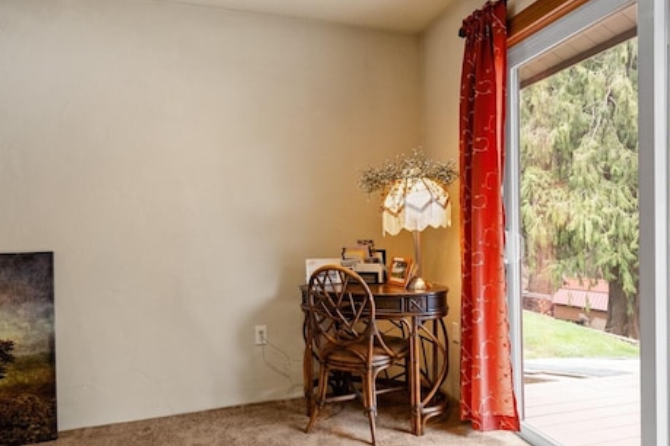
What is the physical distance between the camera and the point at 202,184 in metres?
3.34

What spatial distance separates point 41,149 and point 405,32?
2.39 metres

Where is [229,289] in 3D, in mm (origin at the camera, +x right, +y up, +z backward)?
(-657, -424, -3357)

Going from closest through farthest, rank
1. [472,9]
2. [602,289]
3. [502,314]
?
[602,289]
[502,314]
[472,9]

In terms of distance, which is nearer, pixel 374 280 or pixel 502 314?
pixel 502 314

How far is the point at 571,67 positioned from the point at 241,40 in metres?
2.04

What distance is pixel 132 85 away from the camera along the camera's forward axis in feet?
10.7

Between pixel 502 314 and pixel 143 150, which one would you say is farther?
pixel 143 150

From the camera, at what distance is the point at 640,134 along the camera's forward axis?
1.85 metres

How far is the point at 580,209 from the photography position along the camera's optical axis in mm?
2282

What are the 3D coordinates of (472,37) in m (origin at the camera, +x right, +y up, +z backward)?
(0.73, 0.98, -2.76)

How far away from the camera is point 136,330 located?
320cm

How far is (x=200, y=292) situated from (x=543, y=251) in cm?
205

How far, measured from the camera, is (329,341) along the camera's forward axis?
2817 mm

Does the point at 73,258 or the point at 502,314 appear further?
the point at 73,258

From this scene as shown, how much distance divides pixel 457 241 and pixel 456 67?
107 centimetres

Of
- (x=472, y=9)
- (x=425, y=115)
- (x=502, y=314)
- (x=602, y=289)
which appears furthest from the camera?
(x=425, y=115)

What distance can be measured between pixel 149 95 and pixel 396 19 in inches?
64.0

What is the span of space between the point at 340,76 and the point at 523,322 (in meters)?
2.02

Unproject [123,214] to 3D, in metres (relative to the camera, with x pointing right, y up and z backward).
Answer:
(-1.23, 0.04, -3.21)

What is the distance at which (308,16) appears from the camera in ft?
11.5

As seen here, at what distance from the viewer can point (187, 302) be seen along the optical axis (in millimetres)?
3283

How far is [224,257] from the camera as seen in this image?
3354mm
